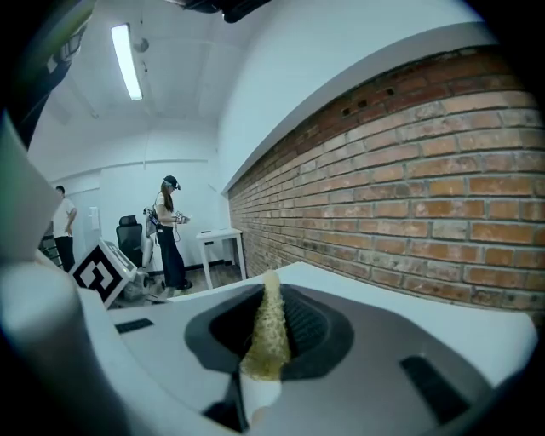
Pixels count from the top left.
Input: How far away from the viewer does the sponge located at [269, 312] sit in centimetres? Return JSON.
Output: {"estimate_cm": 9}
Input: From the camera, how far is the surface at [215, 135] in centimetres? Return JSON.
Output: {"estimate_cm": 229}
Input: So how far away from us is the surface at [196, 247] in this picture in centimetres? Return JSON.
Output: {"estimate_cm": 222}
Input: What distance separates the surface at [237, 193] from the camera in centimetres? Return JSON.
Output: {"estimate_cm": 180}
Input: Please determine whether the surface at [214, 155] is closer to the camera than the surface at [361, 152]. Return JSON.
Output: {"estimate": false}
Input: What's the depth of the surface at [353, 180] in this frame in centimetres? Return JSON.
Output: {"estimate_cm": 43}
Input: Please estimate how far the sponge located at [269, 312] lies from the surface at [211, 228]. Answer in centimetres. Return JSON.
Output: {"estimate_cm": 253}
